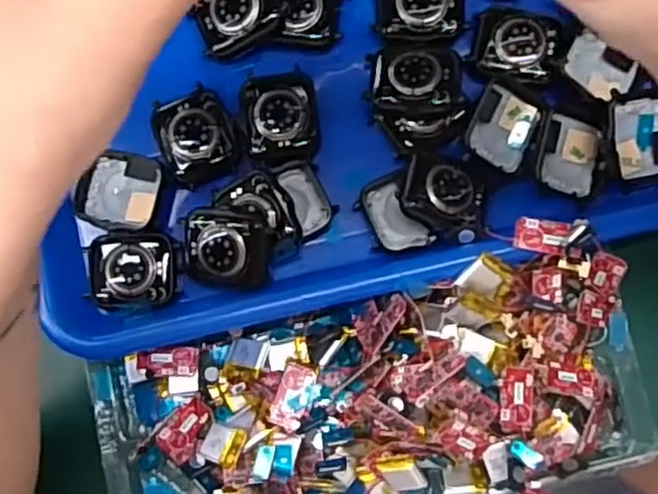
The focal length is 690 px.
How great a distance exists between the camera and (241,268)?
31.4 cm

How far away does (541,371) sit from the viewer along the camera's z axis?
12.25 inches

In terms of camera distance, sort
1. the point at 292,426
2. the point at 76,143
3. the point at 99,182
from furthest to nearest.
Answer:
the point at 99,182 > the point at 292,426 > the point at 76,143

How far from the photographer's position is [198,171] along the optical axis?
0.336 m

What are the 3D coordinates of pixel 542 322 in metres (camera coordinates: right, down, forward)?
(0.097, 0.035, 0.313)

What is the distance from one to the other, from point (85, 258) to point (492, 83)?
0.212 meters

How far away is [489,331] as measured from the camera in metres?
0.324

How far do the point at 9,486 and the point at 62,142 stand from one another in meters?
0.157

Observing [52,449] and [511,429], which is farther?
[52,449]

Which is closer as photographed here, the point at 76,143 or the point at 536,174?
the point at 76,143

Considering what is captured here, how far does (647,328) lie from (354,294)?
15.3 centimetres

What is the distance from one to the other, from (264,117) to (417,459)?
6.88 inches

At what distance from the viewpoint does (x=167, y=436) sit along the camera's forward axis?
31.8 centimetres

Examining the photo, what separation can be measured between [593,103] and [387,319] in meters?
0.143

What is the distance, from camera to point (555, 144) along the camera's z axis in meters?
0.336

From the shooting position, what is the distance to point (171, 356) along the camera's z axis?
1.080ft

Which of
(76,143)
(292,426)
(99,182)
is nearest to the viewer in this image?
(76,143)

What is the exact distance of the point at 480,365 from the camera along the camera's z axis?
0.309 meters

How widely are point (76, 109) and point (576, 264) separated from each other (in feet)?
0.753

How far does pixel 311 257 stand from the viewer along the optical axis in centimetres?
33.5

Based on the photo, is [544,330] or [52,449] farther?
[52,449]

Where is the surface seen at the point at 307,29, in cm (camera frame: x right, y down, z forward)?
(-1.1, -10.5, 34.8)

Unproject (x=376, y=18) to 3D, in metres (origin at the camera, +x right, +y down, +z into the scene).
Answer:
(0.023, -0.110, 0.348)
